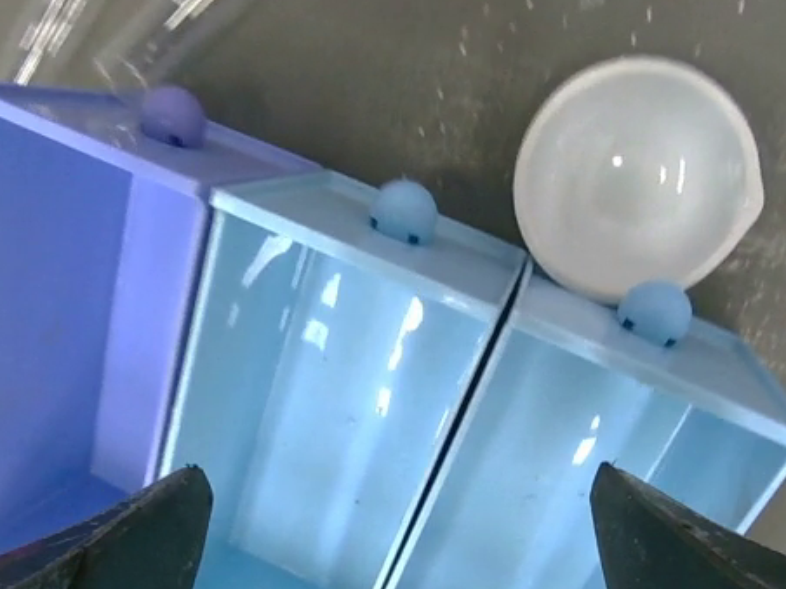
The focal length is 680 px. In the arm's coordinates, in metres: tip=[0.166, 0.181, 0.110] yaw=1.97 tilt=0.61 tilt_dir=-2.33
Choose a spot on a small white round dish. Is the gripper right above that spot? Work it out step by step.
Small white round dish: pixel (639, 167)
Spot straight below the gripper: (431, 433)
Gap right in the image ≈ 0.047 m
Gap up in the image ≈ 0.066 m
Image right, in the arm's axes = (cos(yaw), sin(yaw)) = (cos(1.97), sin(1.97)) = (-0.389, 0.921)
Image up, in the arm's axes = (-sin(yaw), cos(yaw)) = (-0.921, -0.389)
Move = gap right × image right + gap up × image up = 0.047 × (-0.389, 0.921) + 0.066 × (-0.921, -0.389) = (-0.079, 0.018) m
New position = tip + move = (0.166, 0.181) + (-0.079, 0.018) = (0.087, 0.199) m
Distance to move = √((-0.079)² + 0.018²) = 0.081 m
Lined up (within 0.02 m)? 0.081 ≥ 0.02, so no
